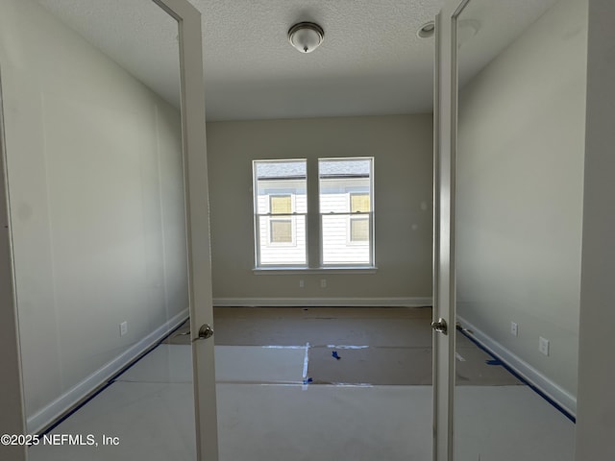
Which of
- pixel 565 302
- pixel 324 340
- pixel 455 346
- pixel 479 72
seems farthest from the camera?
pixel 324 340

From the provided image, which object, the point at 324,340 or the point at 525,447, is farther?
the point at 324,340

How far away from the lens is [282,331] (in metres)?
3.23

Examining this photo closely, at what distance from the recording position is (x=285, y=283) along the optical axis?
4.18 meters

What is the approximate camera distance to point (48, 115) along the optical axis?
3.86 feet

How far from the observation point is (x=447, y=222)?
3.50 ft

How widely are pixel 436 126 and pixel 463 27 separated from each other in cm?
38

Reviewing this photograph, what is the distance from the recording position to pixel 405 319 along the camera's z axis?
3.54 m

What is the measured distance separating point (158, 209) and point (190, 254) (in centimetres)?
46

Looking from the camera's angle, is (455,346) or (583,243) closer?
(583,243)

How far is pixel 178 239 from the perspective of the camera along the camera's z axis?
3.86ft

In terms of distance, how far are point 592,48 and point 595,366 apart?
1.78 feet

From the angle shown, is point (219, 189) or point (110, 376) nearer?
point (110, 376)

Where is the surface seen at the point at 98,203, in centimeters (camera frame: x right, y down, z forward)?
(-119, -16, 146)

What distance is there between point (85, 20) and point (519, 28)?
2.15m

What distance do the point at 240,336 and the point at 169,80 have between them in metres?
2.77

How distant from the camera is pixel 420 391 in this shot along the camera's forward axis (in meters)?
2.05

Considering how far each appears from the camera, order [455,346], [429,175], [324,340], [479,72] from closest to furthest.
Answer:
[455,346], [479,72], [324,340], [429,175]

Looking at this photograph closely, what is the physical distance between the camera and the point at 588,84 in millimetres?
450

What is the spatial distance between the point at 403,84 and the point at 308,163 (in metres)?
1.66

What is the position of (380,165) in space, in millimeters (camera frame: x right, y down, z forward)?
(1130, -1010, 4008)

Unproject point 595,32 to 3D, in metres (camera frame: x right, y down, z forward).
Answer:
(0.48, -0.33, 0.43)

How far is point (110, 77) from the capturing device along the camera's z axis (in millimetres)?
1427
